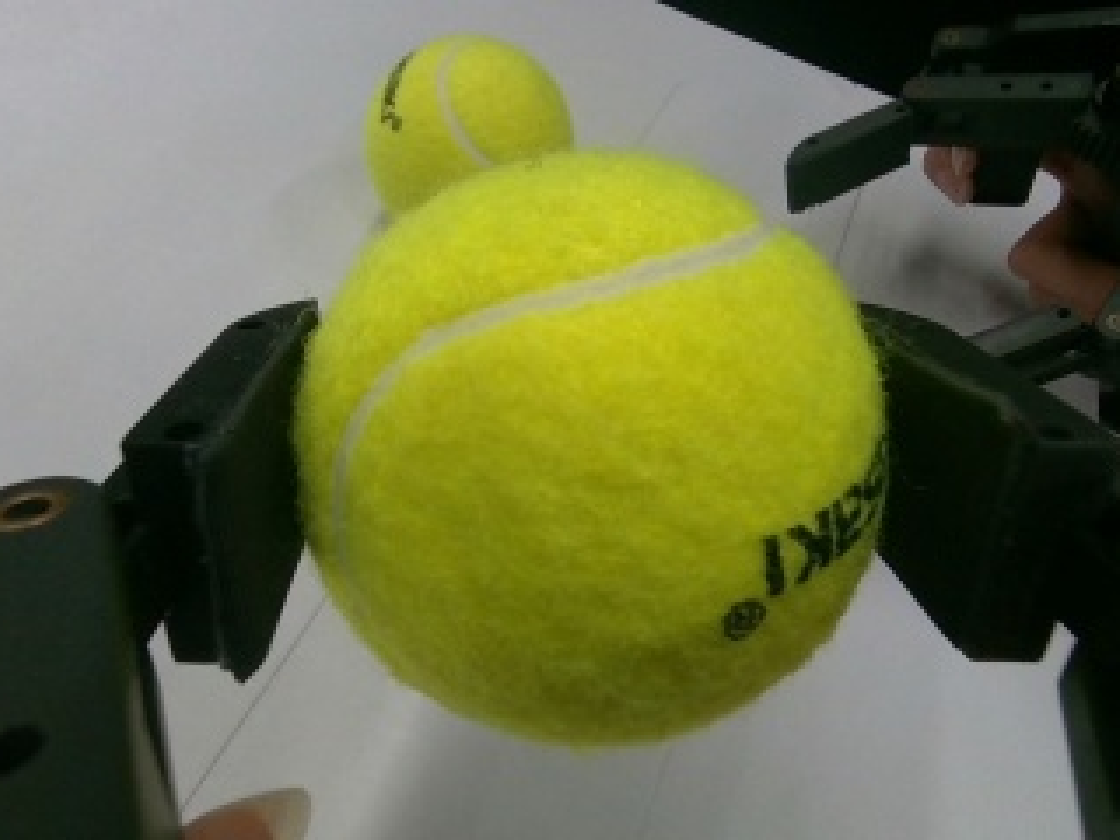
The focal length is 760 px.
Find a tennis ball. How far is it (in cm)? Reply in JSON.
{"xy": [586, 428], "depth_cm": 6.9}
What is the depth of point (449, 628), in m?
0.076
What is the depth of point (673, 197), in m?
0.078
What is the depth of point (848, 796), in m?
0.184
